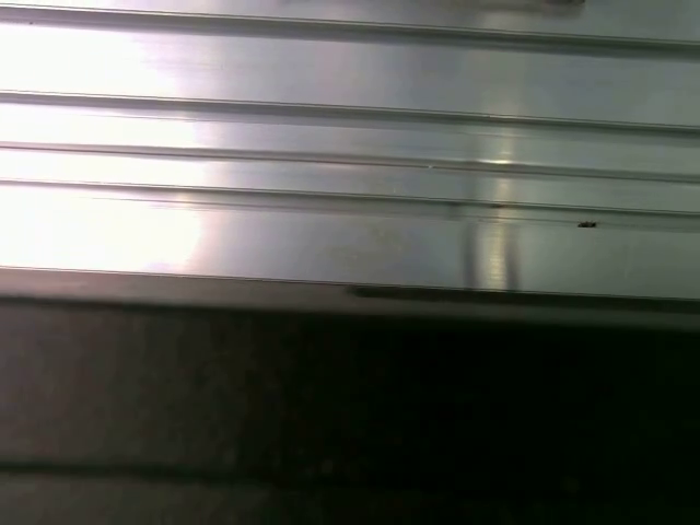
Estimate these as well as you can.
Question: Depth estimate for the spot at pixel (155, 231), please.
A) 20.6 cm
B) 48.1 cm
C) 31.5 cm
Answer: A)

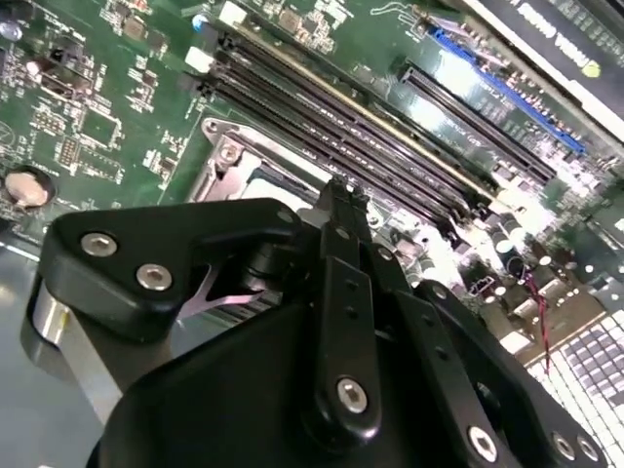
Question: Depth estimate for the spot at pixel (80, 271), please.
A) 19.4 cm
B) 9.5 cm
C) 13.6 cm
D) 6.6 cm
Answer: D)

